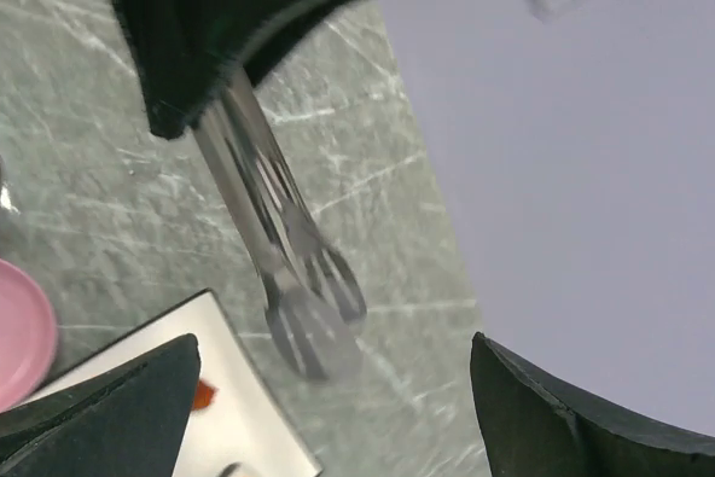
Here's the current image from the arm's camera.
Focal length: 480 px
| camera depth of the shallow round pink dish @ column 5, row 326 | 33.2 cm |
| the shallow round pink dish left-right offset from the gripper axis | Left by 23.8 cm |
